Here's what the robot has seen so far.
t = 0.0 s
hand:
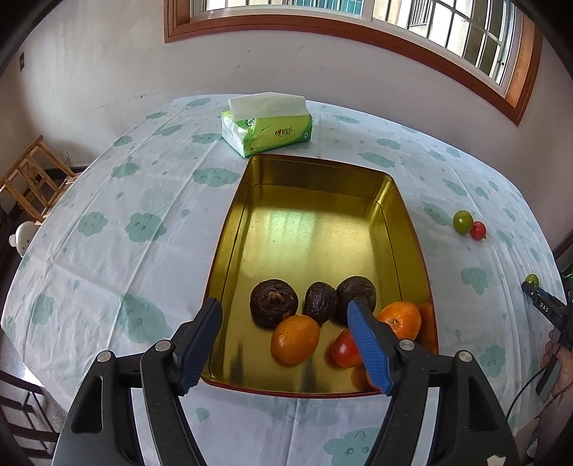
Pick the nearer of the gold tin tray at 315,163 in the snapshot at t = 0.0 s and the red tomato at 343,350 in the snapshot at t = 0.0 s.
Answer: red tomato
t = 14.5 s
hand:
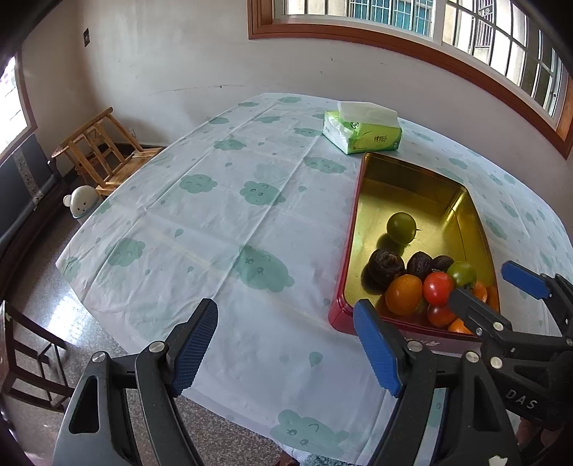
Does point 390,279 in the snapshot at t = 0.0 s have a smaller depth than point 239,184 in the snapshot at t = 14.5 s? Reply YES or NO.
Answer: YES
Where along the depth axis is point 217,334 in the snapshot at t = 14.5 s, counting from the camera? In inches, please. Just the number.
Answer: 7.1
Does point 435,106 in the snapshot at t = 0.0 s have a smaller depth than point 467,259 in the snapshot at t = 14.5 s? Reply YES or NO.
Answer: NO
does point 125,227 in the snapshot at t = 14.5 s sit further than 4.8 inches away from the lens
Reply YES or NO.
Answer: YES
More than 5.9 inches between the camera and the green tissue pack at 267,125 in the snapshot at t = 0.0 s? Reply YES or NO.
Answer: YES
